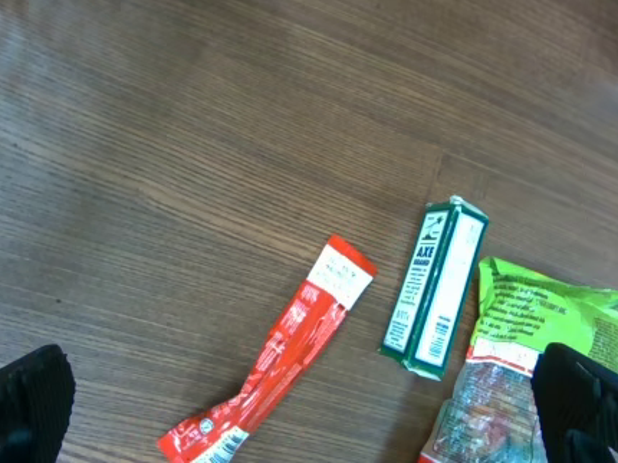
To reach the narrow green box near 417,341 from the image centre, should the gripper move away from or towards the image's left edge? Away from.
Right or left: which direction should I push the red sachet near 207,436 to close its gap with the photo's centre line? Right.
